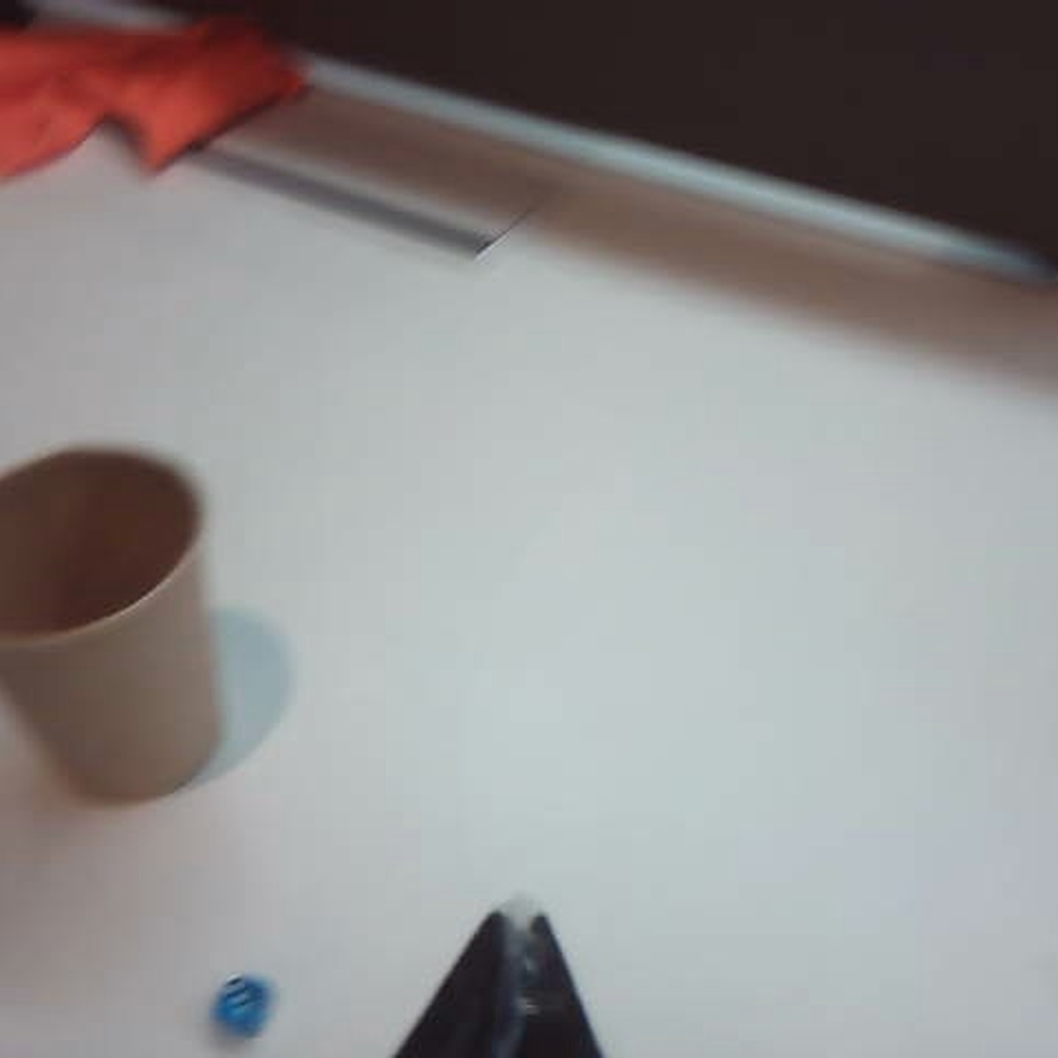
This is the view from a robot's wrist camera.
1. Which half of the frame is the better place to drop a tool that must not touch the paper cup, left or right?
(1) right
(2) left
1
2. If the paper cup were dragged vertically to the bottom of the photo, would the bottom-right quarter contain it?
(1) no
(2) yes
1
